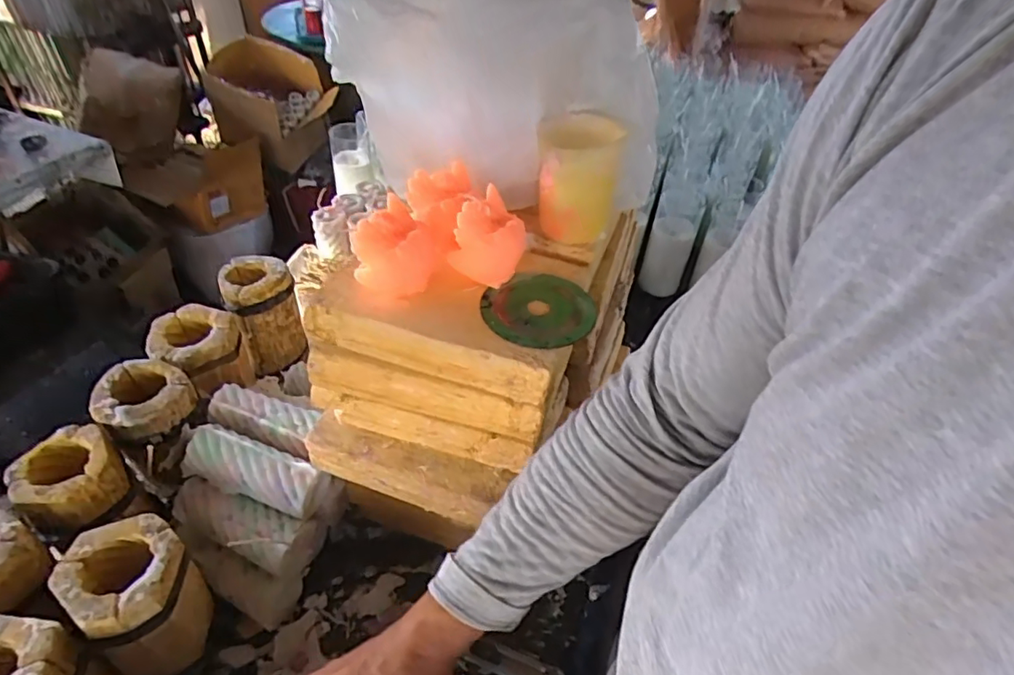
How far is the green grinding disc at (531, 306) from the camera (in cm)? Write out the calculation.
Endpoints: (479, 311), (597, 311)
Physical size ≈ 9.7 cm
Size in pixels = 597 - 479 = 118 px
Focal length ≈ 570 px
Distance from the camera = focal length · physical size / size in pixels = 570 · 9.7 / 118 = 46.9 cm
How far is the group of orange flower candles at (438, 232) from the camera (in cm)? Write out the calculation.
Endpoints: (349, 233), (526, 233)
Physical size ≈ 15.0 cm
Size in pixels = 526 - 349 = 177 px
Distance from the camera = focal length · physical size / size in pixels = 570 · 15.0 / 177 = 48.3 cm
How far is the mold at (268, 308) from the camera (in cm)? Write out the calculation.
Endpoints: (237, 256), (292, 364)
Physical size ≈ 16.4 cm
Size in pixels = √((292 - 237)² + (364 - 256)²) = 121 px
Distance from the camera = focal length · physical size / size in pixels = 570 · 16.4 / 121 = 77.3 cm
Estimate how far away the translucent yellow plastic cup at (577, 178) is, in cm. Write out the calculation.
Endpoints: (582, 112), (582, 245)
Physical size ≈ 12.1 cm
Size in pixels = 245 - 112 = 133 px
Distance from the camera = focal length · physical size / size in pixels = 570 · 12.1 / 133 = 51.9 cm
